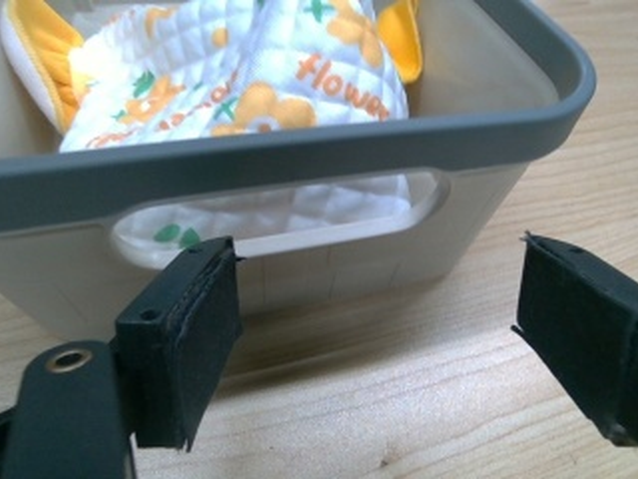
distance to the spot at pixel (x=174, y=44) minus distance to the cloth near (x=252, y=80):
4.7 cm
distance to the spot at pixel (x=24, y=348) minus distance to the spot at pixel (x=234, y=136):
6.2 cm
distance to the spot at pixel (x=539, y=406) minus distance to the spot at pixel (x=136, y=240):
3.2 cm
